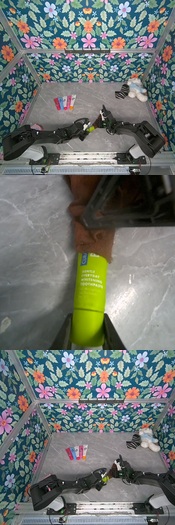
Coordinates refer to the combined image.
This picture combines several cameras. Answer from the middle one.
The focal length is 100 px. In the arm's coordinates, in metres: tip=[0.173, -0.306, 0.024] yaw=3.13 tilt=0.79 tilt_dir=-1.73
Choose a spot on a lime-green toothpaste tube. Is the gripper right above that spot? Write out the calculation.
Lime-green toothpaste tube: at (91, 284)
Where the gripper would land: (89, 318)
Offset right in the image ≈ 0.000 m
Offset up in the image ≈ 0.029 m
Image right, in the arm's axes = (cos(yaw), sin(yaw)) = (cos(3.13), sin(3.13)) = (-1.000, 0.012)
Image up, in the arm's axes = (-sin(yaw), cos(yaw)) = (-0.012, -1.000)
Move = offset right × image right + offset up × image up = 0.000 × (-1.000, 0.012) + 0.029 × (-0.012, -1.000) = (0.000, -0.029) m
New position = tip + move = (0.173, -0.306) + (0.000, -0.029) = (0.173, -0.335) m
Distance to move = √(0.000² + (-0.029)²) = 0.029 m
Lined up (within 0.02 m)? 0.029 ≥ 0.02, so no
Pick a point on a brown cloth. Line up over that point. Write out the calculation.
Brown cloth: at (93, 243)
Where the gripper would land: (89, 318)
Offset right in the image ≈ 0.003 m
Offset up in the image ≈ 0.072 m
Image right, in the arm's axes = (cos(yaw), sin(yaw)) = (cos(3.13), sin(3.13)) = (-1.000, 0.012)
Image up, in the arm's axes = (-sin(yaw), cos(yaw)) = (-0.012, -1.000)
Move = offset right × image right + offset up × image up = 0.003 × (-1.000, 0.012) + 0.072 × (-0.012, -1.000) = (-0.004, -0.072) m
New position = tip + move = (0.173, -0.306) + (-0.004, -0.072) = (0.169, -0.378) m
Distance to move = √((-0.004)² + (-0.072)²) = 0.072 m
Lined up already (within 0.02 m)? 0.072 ≥ 0.02, so no
